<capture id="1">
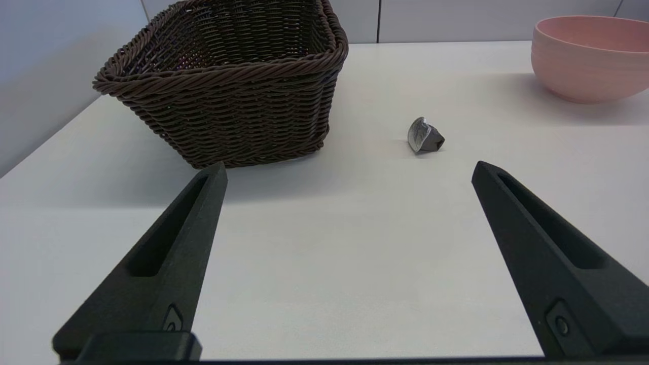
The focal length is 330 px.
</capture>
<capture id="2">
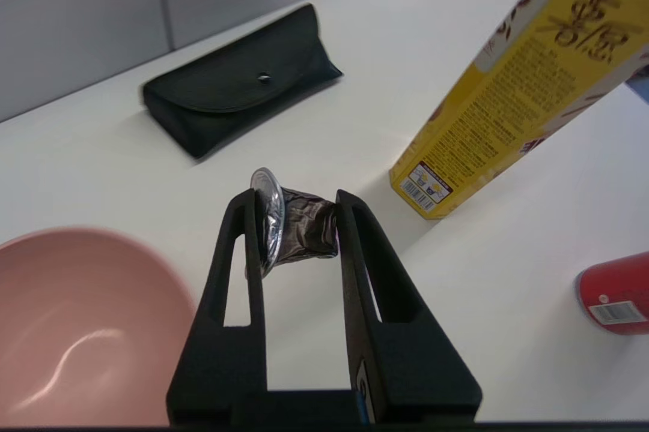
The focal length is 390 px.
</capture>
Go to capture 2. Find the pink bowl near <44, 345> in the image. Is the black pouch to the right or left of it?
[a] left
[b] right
[b]
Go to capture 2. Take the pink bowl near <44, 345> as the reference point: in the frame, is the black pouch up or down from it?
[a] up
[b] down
[a]
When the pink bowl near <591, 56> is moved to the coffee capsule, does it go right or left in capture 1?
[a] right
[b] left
[b]
